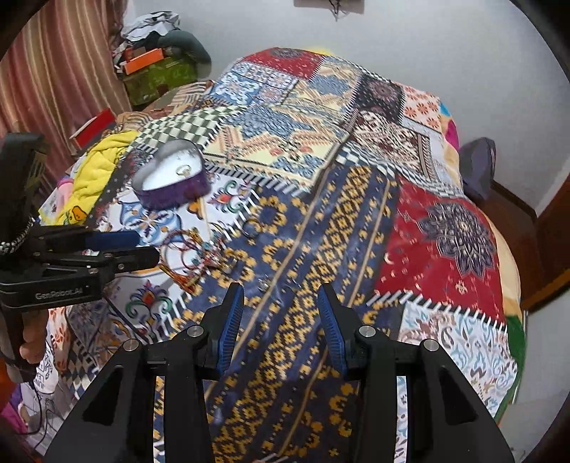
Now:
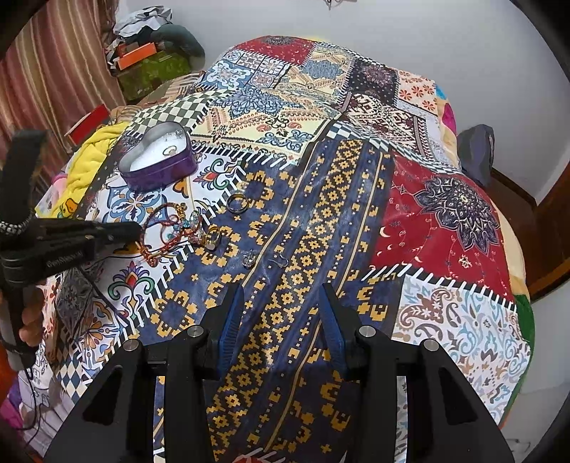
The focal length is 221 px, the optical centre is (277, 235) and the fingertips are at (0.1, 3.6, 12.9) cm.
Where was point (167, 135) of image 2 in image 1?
[180, 152]
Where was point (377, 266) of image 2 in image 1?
[381, 292]
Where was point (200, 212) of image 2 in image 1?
[216, 235]
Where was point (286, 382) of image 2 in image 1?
[298, 395]
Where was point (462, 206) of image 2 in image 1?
[461, 233]
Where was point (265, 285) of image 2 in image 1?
[279, 308]
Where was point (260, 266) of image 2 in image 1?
[274, 290]
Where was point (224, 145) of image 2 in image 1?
[238, 167]
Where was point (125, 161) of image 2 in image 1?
[137, 178]
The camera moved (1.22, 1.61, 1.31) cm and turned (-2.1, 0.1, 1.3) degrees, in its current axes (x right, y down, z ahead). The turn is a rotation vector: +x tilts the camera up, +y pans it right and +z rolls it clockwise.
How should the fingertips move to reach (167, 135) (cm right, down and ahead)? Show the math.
Same point in image 1: (180, 152)
Lens distortion: too large to triangulate
Estimated depth ≈ 25.2 cm
Right of the camera ≈ -15.1 cm
Down from the camera ≈ -13.7 cm
From the fingertips = (right, down, depth) - fingertips = (-15.1, -13.7, 25.2) - (0.1, 3.6, 12.9) = (-15.2, -17.3, 12.3) cm
Would closing now pinch that exact spot? no
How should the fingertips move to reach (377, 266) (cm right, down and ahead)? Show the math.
Same point in image 1: (381, 292)
Lens distortion: too large to triangulate
Estimated depth ≈ 15.7 cm
Right of the camera ≈ 7.7 cm
Down from the camera ≈ 2.4 cm
From the fingertips = (right, down, depth) - fingertips = (7.7, 2.4, 15.7) - (0.1, 3.6, 12.9) = (7.6, -1.2, 2.8) cm
Would closing now pinch that exact spot? no
